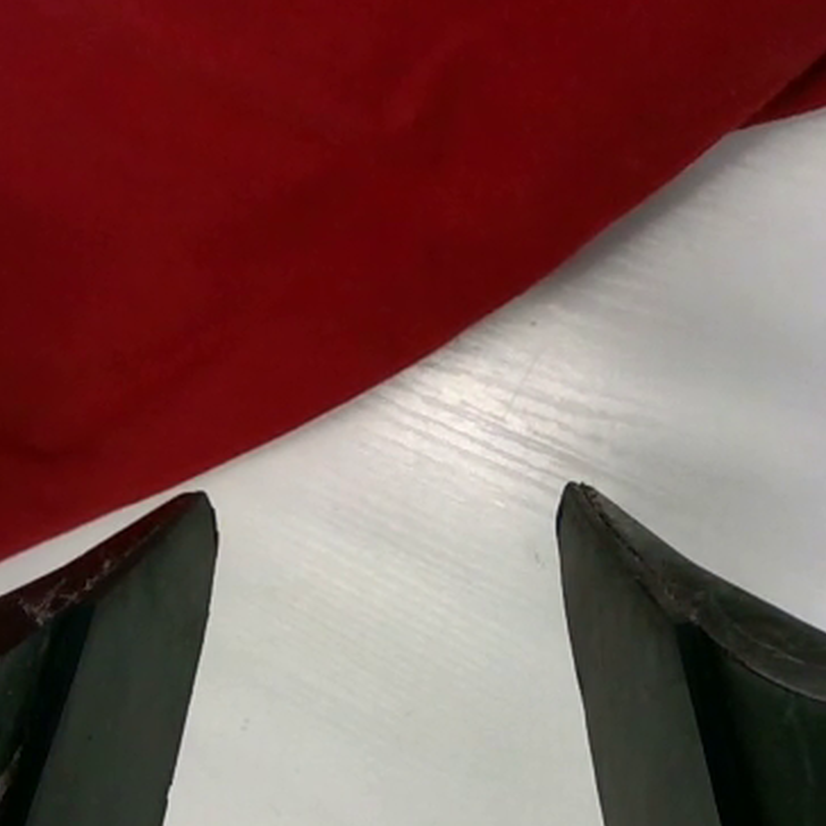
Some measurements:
Is 68 millimetres more than the distance from the fingertips to the large dark red cloth t-shirt seen at (107,153)?
A) Yes
B) No
=> B
